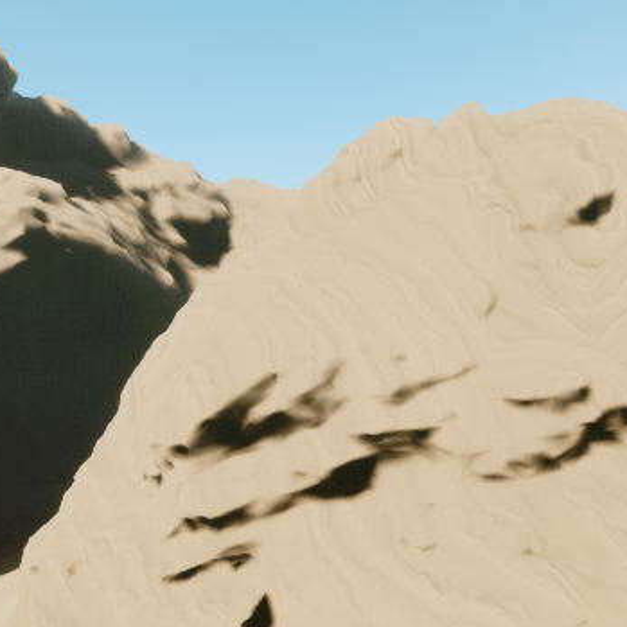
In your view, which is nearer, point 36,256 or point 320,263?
point 320,263

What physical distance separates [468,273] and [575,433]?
33.0ft

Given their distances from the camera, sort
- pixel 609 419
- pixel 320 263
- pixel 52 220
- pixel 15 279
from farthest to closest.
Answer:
pixel 52 220 → pixel 15 279 → pixel 320 263 → pixel 609 419

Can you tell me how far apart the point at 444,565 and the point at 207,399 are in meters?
13.1

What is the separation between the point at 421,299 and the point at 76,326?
4905 cm

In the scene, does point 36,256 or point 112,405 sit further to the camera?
point 112,405

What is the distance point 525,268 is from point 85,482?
3085 centimetres

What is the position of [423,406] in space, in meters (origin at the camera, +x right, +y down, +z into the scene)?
(5.00, 4.37, 26.69)

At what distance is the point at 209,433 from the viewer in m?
28.5

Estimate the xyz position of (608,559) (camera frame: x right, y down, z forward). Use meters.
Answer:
(11.37, 9.58, 22.52)

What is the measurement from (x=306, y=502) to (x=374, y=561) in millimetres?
4212

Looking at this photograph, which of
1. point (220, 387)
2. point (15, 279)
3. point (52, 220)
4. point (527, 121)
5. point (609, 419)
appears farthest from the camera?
point (52, 220)

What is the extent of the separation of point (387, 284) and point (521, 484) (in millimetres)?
11767

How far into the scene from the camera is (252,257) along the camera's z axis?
37.6m

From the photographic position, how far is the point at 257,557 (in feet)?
91.9

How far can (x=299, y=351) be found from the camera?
27.4 metres

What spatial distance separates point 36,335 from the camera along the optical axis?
62.2 m

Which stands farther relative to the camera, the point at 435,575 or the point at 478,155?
the point at 478,155

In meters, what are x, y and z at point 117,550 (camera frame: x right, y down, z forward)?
(-11.25, 13.61, 32.00)

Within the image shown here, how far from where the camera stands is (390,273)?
1239 inches

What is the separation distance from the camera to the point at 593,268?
1186 inches

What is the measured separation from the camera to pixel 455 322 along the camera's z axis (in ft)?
95.5

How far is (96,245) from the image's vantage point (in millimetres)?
67700
